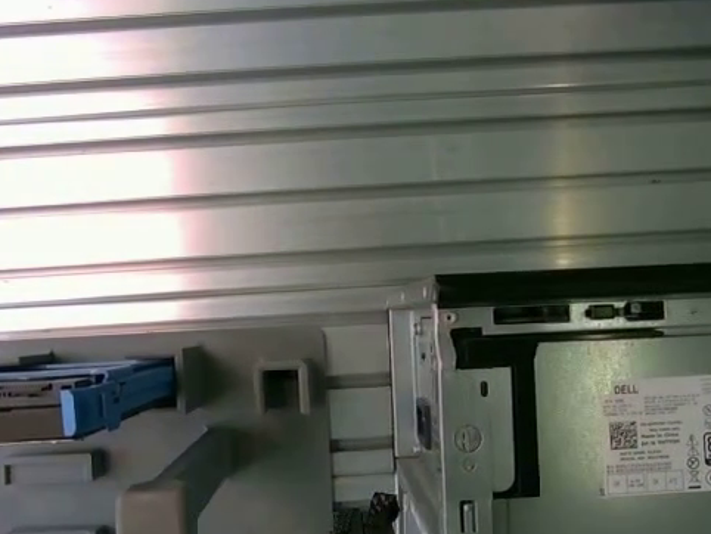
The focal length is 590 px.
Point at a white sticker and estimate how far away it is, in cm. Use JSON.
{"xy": [692, 432], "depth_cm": 21.1}
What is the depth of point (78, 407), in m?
0.208
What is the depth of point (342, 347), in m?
0.370
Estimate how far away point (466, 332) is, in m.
0.203
